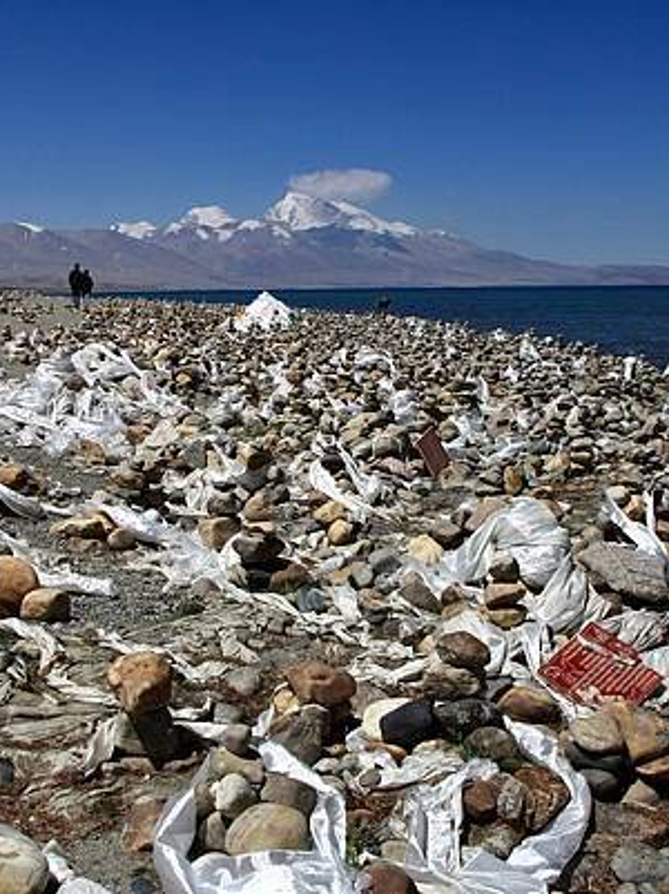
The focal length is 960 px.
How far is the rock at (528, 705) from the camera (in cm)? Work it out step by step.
Endpoints: (497, 700), (561, 713)
True size ≈ 31.7 cm
Size in pixels = √((561 − 497)² + (713 − 700)²) = 65 px
Distance from the camera = focal length × true size ÷ size in pixels = 960 × 31.7 ÷ 65 = 468.2 cm
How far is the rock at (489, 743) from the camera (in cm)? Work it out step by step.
Endpoints: (466, 738), (522, 760)
True size ≈ 26.8 cm
Size in pixels = √((522 − 466)² + (760 − 738)²) = 60 px
Distance from the camera = focal length × true size ÷ size in pixels = 960 × 26.8 ÷ 60 = 428.8 cm
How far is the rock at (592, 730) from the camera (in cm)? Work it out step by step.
Endpoints: (566, 735), (623, 735)
True size ≈ 24.9 cm
Size in pixels = 623 − 566 = 57 px
Distance from the camera = focal length × true size ÷ size in pixels = 960 × 24.9 ÷ 57 = 419.4 cm
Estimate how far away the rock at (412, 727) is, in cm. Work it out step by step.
Endpoints: (382, 740), (434, 711)
True size ≈ 27.2 cm
Size in pixels = √((434 − 382)² + (740 − 711)²) = 60 px
Distance from the camera = focal length × true size ÷ size in pixels = 960 × 27.2 ÷ 60 = 435.2 cm
